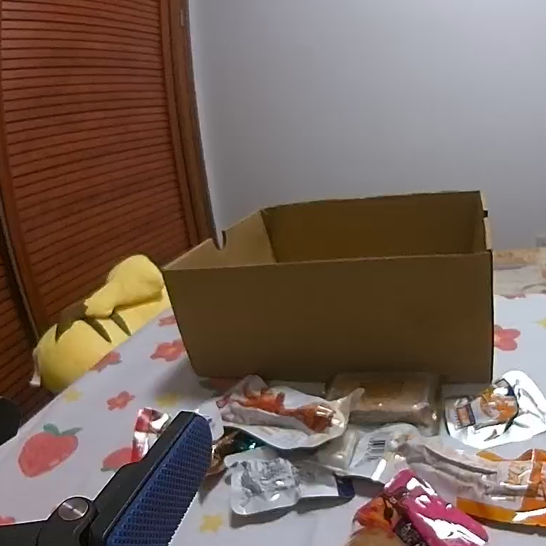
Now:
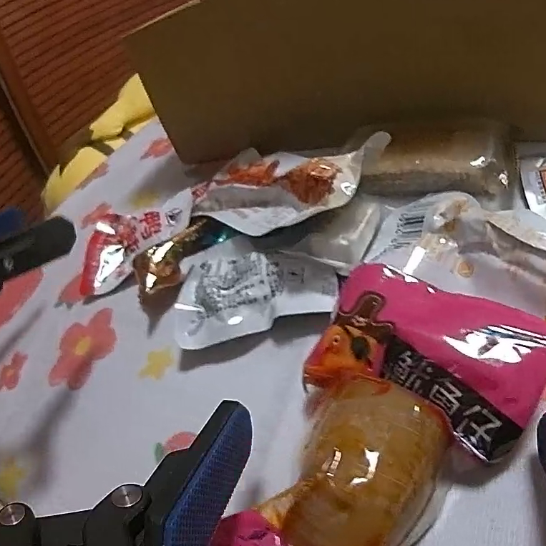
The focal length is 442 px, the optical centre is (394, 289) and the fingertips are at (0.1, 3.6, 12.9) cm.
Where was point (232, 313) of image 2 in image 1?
[271, 494]
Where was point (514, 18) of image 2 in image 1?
[443, 310]
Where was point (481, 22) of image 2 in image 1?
[422, 312]
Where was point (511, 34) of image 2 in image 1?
[441, 320]
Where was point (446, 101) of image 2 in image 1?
[398, 360]
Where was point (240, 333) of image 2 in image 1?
[275, 507]
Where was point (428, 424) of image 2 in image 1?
out of view
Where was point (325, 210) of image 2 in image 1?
[329, 438]
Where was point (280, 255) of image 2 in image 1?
[299, 462]
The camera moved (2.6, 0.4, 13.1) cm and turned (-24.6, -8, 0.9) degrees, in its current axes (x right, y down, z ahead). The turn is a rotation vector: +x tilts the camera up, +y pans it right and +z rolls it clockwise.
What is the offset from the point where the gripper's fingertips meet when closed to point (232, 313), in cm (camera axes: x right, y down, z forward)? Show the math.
In image 1: (271, 494)
Lens distortion: too large to triangulate
Depth ≈ 17.0 cm
Right of the camera ≈ -6.6 cm
Down from the camera ≈ 1.0 cm
From the fingertips = (right, down, depth) - fingertips = (-6.6, 1.0, 17.0) - (0.1, 3.6, 12.9) = (-6.7, -2.6, 4.1) cm
If I closed now, would that point be between the fingertips? no
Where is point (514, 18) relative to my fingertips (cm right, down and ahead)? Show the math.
In image 1: (443, 310)
Lens distortion: too large to triangulate
Depth ≈ 18.3 cm
Right of the camera ≈ 5.9 cm
Down from the camera ≈ -13.4 cm
From the fingertips = (right, down, depth) - fingertips = (5.9, -13.4, 18.3) - (0.1, 3.6, 12.9) = (5.8, -17.0, 5.4) cm
If I closed now, would that point be between the fingertips? no
